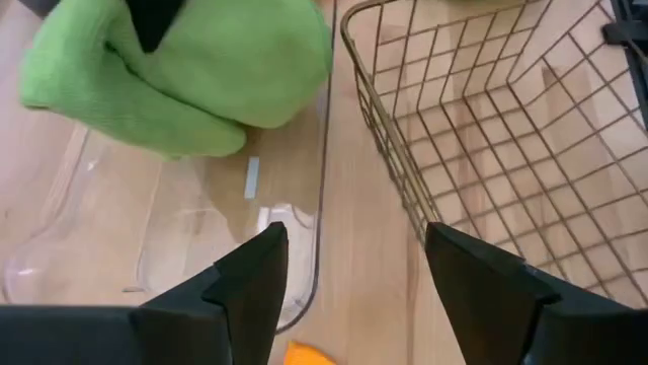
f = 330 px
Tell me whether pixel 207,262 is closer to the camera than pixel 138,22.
No
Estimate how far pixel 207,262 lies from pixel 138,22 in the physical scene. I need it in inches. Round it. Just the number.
7
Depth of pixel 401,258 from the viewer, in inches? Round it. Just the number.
11
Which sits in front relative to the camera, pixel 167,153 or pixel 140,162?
pixel 167,153
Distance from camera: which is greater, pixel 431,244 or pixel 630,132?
pixel 630,132
